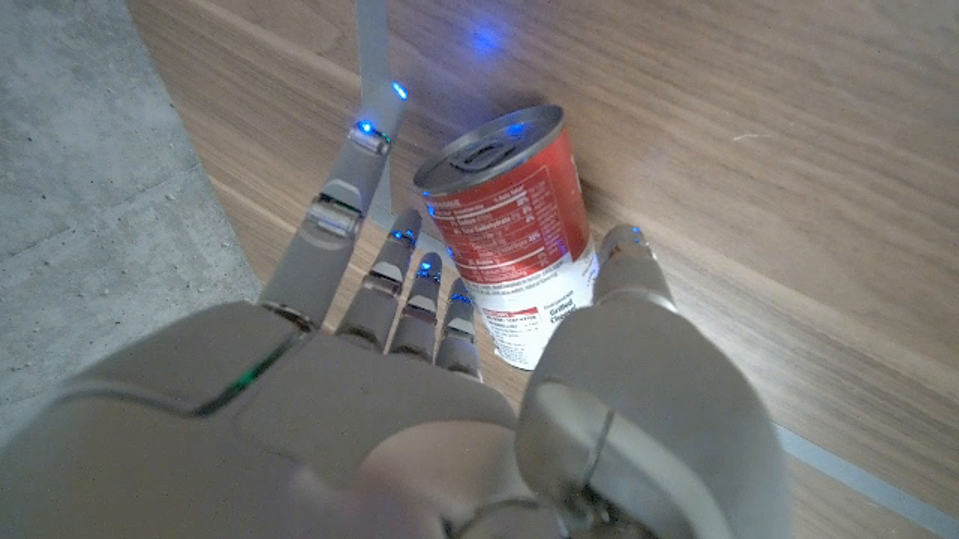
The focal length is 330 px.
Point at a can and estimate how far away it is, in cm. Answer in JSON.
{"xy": [501, 187], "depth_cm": 11.9}
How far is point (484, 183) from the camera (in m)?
0.118
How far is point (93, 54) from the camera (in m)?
0.244
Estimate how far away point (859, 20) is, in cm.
9.9
